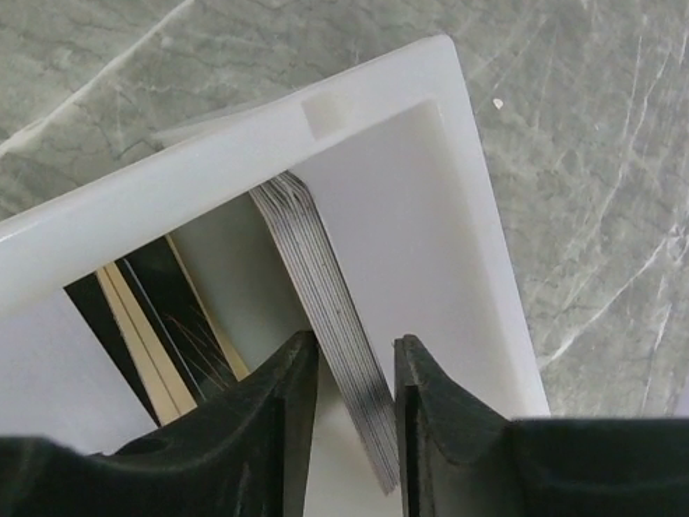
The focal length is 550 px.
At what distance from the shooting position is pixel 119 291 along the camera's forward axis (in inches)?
5.50

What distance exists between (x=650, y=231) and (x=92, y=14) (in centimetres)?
30.3

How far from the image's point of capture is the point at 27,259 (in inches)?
2.87

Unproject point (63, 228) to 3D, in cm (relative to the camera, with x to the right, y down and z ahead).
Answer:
(-3.7, -0.4, 7.5)

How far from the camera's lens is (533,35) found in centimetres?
23.8

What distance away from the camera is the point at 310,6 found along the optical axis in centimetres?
17.7

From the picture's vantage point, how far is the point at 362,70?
98mm

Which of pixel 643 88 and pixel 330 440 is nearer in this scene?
pixel 330 440

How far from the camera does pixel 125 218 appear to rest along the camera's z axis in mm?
79

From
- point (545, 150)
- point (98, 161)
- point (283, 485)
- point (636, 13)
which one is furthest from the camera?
point (636, 13)

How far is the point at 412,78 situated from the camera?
0.104m

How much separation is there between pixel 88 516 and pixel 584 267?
28.1 centimetres

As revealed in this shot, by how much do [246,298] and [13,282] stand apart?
95 millimetres

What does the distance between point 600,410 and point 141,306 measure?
268mm

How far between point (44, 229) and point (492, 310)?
0.293ft

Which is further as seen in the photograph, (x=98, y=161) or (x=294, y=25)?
(x=294, y=25)

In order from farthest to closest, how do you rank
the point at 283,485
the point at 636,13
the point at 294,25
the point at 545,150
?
the point at 636,13 → the point at 545,150 → the point at 294,25 → the point at 283,485

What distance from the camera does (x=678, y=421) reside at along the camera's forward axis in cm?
3.3

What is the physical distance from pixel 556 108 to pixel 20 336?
23.1 cm

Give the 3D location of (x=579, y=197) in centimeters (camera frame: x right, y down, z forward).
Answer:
(11.8, -3.1, 27.0)

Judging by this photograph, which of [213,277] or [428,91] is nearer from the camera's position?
[428,91]

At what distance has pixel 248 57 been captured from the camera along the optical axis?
168mm

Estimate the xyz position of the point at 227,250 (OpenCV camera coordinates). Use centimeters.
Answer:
(-3.4, -0.2, 16.1)
